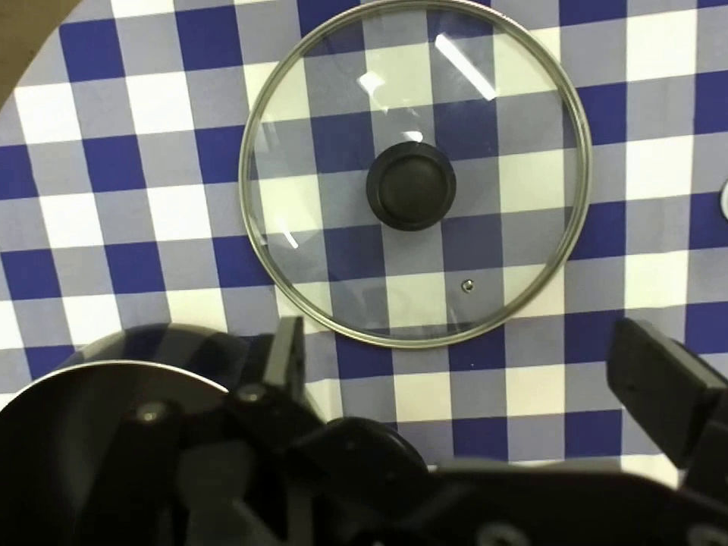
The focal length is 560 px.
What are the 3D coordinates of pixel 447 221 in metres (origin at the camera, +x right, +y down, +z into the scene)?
(0.061, -0.038, 0.409)

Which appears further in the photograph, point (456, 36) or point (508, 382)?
point (508, 382)

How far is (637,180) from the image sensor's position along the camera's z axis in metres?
0.394

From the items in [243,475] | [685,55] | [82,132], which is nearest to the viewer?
[243,475]

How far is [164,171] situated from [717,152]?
39.3cm

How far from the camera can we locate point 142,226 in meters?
0.427

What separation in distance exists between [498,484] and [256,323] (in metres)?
0.363

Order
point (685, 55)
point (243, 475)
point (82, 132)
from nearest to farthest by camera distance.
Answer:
1. point (243, 475)
2. point (685, 55)
3. point (82, 132)

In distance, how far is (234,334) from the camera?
0.443 m

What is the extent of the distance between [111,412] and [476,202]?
1.079 ft

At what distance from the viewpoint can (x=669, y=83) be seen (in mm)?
378

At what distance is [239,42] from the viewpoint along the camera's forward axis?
39.1 cm

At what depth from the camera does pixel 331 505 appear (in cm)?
9.2

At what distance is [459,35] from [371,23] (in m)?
0.060

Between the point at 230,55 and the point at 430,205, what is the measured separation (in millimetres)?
182

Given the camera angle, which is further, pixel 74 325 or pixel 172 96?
pixel 74 325

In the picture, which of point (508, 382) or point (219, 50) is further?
point (508, 382)

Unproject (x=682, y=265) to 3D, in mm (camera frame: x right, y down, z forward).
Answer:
(229, -5, 407)

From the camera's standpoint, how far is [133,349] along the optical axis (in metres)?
0.358

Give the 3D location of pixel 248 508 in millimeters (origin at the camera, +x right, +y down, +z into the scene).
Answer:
(-24, 48, 113)

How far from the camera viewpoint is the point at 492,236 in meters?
0.409

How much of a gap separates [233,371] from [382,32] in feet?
0.820

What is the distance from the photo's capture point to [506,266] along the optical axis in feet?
1.357
